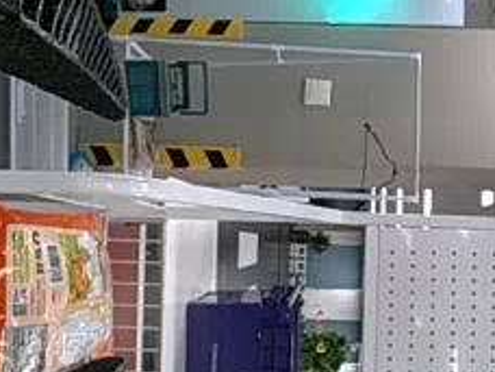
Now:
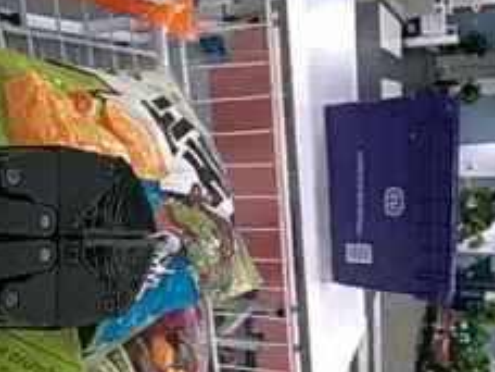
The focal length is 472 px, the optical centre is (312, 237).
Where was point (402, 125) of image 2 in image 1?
[250, 325]
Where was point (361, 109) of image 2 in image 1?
[216, 309]
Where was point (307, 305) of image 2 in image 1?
out of view
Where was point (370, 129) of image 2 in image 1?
[223, 326]
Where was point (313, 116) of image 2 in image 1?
[176, 315]
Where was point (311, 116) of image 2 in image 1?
[174, 315]
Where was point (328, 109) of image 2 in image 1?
[190, 306]
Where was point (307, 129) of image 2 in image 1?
[170, 328]
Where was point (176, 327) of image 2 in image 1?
out of view
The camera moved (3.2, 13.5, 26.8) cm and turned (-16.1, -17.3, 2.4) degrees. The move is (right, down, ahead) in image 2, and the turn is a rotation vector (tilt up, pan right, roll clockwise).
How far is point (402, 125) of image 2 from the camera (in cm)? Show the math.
Same point in image 1: (250, 325)
Lens distortion: small
Corrected for the turn = (250, 325) rotated by (16.1, 17.3, -2.4) degrees = (395, 190)
Parallax in y = 190 - 125 = 65 px
Pixels from centre = 190 - 237 = -47 px
Depth = (focal length * move down - pixels from centre * move ahead) / parallax = (472 * 13.5 - (-47) * 26.8) / 65 = (6372 - (-1259.6)) / 65 = 7631.6 / 65 = 117.4 cm
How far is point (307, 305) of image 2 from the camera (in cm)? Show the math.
Same point in image 1: out of view, so can't triangulate
Depth: about 121.3 cm
